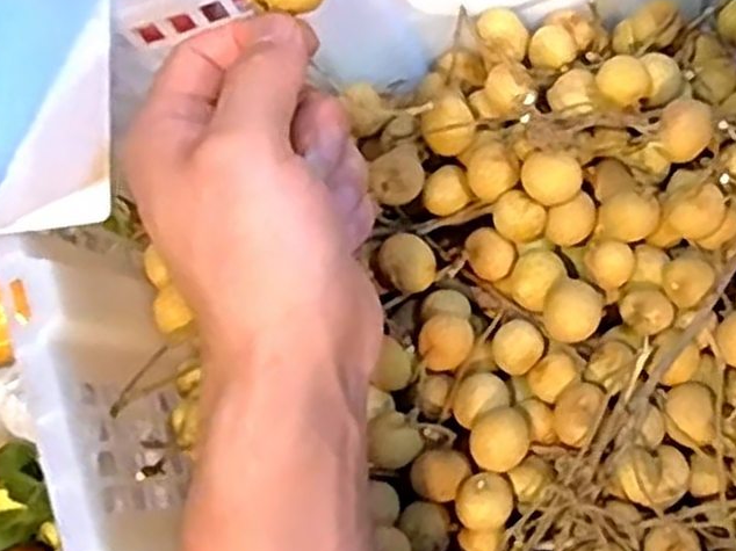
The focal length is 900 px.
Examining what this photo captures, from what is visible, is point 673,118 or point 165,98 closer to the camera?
point 165,98

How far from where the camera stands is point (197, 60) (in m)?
0.32

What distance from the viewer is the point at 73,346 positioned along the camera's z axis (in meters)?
0.39

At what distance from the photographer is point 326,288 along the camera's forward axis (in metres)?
0.28

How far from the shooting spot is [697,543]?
1.185 feet

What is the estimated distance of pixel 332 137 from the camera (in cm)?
30.6

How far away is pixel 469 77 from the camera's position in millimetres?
468

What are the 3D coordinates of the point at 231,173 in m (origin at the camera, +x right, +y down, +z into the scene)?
(-0.035, -0.029, 0.271)

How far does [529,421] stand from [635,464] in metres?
0.05

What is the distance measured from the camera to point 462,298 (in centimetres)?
43.6

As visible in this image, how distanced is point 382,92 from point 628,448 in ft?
0.71

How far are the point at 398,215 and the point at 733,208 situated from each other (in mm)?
167

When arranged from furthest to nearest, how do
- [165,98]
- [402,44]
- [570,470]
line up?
1. [402,44]
2. [570,470]
3. [165,98]

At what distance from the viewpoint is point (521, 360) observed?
40.8 cm

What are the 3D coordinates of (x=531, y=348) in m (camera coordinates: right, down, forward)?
(0.076, 0.033, 0.407)

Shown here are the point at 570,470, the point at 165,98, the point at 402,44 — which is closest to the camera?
the point at 165,98

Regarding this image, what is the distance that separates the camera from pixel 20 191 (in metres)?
0.40

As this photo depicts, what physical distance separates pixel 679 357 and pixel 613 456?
0.06 meters

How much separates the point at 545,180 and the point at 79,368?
0.20 m

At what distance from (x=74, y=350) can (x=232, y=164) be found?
154 millimetres

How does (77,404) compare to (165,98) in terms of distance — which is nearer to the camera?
(165,98)

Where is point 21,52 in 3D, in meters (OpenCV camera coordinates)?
(-0.135, -0.091, 0.413)

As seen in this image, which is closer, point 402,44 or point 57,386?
point 57,386
